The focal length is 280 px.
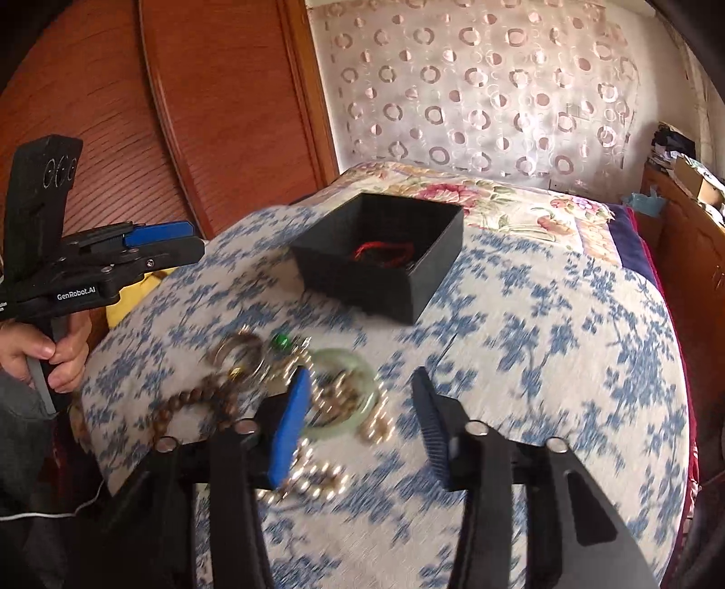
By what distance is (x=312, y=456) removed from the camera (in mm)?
162

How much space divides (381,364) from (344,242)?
161mm

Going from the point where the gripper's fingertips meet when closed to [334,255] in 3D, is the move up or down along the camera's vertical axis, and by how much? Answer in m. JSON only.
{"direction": "up", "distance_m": 0.077}

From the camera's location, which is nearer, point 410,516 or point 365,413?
point 410,516

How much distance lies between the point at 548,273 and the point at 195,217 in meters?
1.020

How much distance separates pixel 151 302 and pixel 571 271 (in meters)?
0.562

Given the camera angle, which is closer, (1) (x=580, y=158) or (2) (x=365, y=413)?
(2) (x=365, y=413)

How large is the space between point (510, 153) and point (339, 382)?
2.047 metres

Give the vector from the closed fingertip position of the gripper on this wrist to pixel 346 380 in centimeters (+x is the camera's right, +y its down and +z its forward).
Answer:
(-1.2, 1.9, 7.1)

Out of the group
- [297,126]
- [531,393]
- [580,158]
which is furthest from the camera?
[580,158]

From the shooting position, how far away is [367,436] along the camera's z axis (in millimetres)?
166

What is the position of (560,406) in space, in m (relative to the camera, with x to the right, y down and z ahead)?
(0.141, 0.071, 0.151)

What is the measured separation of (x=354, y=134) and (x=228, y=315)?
2243mm

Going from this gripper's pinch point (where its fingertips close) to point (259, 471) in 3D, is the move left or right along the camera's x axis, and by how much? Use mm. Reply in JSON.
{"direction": "left", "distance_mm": 28}

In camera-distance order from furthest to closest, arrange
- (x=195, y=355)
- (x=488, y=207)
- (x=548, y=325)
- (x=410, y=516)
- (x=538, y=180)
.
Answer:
(x=538, y=180)
(x=488, y=207)
(x=195, y=355)
(x=548, y=325)
(x=410, y=516)

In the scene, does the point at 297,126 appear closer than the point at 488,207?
No

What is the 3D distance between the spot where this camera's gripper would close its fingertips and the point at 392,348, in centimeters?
9.2

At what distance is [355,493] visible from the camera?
14.1 cm

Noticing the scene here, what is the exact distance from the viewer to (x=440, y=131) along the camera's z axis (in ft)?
5.515

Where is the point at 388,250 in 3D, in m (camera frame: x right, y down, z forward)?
(0.031, -0.062, 0.311)

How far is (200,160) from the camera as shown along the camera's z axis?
771 millimetres

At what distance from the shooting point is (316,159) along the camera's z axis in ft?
4.275

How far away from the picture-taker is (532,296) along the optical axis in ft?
0.757

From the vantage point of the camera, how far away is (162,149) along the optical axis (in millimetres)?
646

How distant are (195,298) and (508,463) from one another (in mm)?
370

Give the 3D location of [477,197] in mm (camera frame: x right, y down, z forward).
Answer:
(489, -454, 1040)

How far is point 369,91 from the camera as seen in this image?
5.503 feet
